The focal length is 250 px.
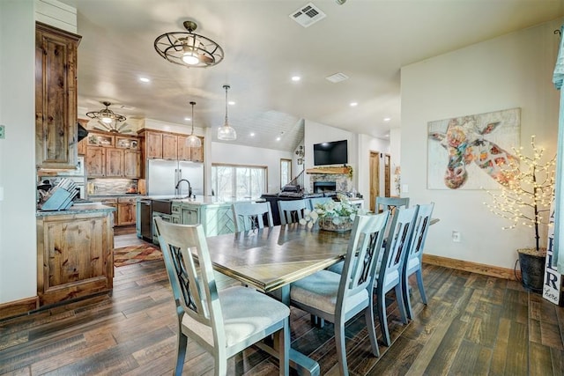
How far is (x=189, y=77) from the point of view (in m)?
4.19

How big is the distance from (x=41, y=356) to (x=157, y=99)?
4.81 meters

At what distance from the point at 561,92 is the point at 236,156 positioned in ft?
28.7

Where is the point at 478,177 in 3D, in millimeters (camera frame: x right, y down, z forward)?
(2485, -133, 3168)

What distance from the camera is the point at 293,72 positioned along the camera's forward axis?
12.9 ft

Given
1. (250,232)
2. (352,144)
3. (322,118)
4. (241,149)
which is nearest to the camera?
(250,232)

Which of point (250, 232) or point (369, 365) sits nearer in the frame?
point (369, 365)

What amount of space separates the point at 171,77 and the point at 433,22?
3795 mm

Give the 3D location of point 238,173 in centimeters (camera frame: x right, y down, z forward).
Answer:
(-177, -61, 1018)

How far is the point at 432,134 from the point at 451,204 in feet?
3.31

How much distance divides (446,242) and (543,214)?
1030 millimetres

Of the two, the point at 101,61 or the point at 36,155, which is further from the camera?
the point at 101,61

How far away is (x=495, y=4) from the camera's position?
244 cm

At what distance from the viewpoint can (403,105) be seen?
3.80 m

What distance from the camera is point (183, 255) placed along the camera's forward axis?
109cm

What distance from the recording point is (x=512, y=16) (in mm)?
2615

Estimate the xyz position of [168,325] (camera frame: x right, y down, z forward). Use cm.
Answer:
(-92, 112, 204)

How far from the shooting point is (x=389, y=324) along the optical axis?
207cm

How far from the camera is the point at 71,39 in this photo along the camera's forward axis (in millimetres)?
2518

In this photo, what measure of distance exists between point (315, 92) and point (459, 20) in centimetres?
250

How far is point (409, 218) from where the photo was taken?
6.10ft

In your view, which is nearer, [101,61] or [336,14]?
[336,14]

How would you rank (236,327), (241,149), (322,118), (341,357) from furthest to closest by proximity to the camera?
(241,149)
(322,118)
(341,357)
(236,327)
